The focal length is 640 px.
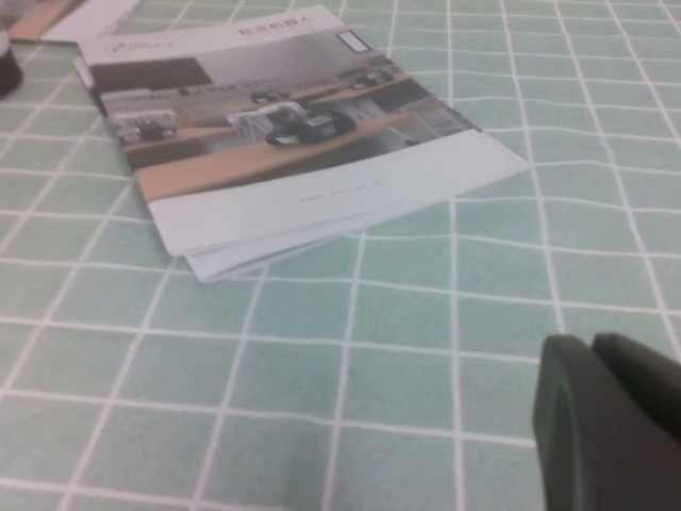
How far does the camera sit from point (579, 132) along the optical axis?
42.1 cm

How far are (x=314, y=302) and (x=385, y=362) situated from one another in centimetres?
4.9

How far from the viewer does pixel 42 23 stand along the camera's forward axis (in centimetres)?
56.1

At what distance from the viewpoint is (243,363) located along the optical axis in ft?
0.932

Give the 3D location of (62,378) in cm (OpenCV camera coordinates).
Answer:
(-11.7, 5.0, 28.1)

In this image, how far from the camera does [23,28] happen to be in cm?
55.6

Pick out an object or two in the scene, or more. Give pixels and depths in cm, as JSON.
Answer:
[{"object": "brochure", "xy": [288, 139], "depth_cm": 41.2}, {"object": "bench", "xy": [447, 352], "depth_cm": 28.5}]

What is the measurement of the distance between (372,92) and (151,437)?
0.298 metres

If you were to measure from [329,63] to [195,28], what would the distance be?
5.51 inches

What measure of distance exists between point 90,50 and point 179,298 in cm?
29.0

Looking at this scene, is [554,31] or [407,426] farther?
[554,31]

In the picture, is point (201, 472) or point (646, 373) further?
point (201, 472)

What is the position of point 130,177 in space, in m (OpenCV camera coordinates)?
(-0.123, -0.052, 0.393)

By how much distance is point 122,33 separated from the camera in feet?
1.812

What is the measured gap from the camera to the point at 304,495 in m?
0.238

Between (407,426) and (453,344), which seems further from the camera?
(453,344)

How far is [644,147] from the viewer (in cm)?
40.6

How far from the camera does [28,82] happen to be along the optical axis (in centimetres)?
48.9
